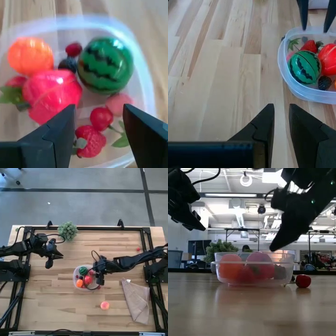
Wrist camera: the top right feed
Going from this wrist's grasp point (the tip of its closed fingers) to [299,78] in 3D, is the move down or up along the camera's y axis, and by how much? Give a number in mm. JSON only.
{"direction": "up", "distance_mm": 29}

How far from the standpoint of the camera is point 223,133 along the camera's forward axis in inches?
9.50

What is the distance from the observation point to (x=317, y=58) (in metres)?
0.239

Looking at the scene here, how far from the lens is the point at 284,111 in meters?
0.255

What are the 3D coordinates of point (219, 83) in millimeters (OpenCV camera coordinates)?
(-60, -1, 295)

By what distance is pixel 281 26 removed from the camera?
1.282 ft

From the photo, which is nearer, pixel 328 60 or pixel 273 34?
pixel 328 60

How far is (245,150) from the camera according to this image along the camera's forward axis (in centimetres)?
3.5

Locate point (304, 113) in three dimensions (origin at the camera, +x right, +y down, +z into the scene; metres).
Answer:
(0.030, 0.017, 0.084)

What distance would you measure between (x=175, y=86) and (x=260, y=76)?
15.8cm

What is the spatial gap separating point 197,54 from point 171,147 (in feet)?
1.077

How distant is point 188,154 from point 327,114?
0.843ft

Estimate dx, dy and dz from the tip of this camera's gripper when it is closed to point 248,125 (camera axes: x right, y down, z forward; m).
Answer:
(-0.025, 0.000, -0.035)

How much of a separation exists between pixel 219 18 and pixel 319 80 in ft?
1.015

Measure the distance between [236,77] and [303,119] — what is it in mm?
234

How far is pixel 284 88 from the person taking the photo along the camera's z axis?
283mm

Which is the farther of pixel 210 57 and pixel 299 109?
pixel 210 57

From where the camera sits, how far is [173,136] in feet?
0.798

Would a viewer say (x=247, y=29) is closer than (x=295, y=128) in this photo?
No

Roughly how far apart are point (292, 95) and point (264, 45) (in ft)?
0.468

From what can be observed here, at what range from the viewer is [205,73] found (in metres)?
0.310

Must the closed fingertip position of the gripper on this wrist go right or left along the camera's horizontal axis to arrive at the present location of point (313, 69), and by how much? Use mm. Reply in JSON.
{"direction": "right", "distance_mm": 74}

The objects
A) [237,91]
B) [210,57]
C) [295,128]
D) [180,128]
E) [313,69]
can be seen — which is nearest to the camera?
[295,128]

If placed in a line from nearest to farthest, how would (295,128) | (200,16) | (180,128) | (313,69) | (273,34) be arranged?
(295,128) → (313,69) → (180,128) → (273,34) → (200,16)

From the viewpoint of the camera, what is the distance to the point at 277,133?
235 millimetres

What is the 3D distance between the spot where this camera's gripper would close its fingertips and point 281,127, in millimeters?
145

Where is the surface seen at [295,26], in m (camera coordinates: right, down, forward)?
(0.116, -0.151, 0.389)
